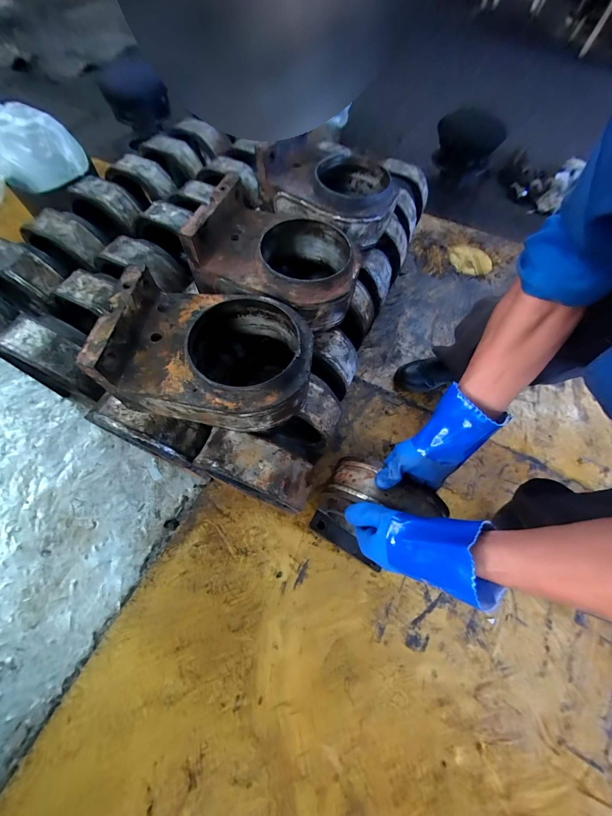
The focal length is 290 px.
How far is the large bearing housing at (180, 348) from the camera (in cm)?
47.3
